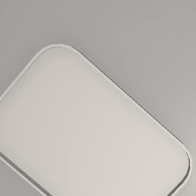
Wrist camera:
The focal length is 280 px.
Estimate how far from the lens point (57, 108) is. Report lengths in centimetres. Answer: 30.3 cm
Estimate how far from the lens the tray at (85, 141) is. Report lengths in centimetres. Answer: 30.4 cm
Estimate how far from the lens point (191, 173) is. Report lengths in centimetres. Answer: 29.9 cm
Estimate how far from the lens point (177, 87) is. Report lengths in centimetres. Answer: 29.0 cm
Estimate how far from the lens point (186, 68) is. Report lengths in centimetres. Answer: 28.7 cm
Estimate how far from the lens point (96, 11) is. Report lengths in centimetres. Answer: 29.0 cm
